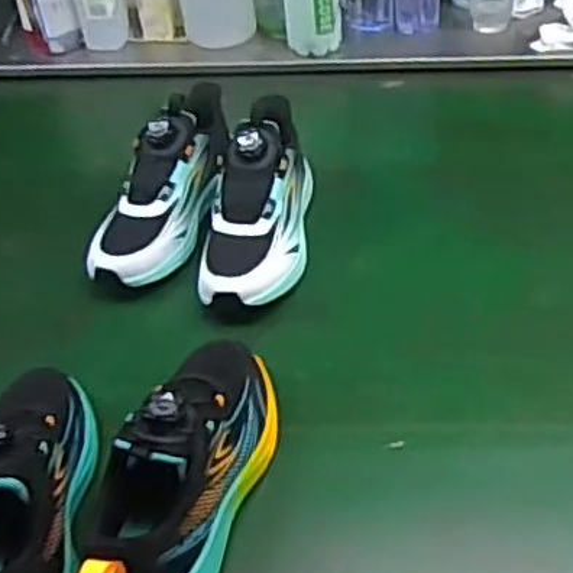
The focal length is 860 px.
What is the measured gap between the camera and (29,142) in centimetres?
165.9

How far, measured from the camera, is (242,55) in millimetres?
1097

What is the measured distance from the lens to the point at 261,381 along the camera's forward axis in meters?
0.671

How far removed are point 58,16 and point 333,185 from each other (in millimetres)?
391

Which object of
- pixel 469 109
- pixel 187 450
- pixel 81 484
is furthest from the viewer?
pixel 469 109

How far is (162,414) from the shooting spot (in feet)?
1.861

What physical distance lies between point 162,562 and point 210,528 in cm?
4.0

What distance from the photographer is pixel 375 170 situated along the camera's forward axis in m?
1.053

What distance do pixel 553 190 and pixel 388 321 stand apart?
0.416m

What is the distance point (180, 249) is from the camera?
805 millimetres

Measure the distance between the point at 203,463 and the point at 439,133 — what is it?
1.962 feet

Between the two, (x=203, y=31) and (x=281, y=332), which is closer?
(x=281, y=332)

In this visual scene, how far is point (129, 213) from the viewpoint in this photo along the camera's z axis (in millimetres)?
792

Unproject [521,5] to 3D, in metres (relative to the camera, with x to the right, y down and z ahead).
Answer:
(0.303, -0.364, 1.054)

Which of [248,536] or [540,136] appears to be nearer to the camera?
[248,536]

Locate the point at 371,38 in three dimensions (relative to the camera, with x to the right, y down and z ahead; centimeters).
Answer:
(10.8, -31.9, 107.2)

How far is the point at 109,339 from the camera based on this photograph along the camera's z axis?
77.4 cm

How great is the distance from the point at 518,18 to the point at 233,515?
74.4cm

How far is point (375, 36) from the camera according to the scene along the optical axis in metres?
1.073

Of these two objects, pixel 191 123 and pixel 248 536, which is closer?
pixel 248 536

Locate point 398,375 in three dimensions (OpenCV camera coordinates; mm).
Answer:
(94, 73, 717)

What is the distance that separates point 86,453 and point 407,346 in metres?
0.269

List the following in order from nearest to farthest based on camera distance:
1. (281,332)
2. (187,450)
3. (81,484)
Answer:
(187,450) < (81,484) < (281,332)
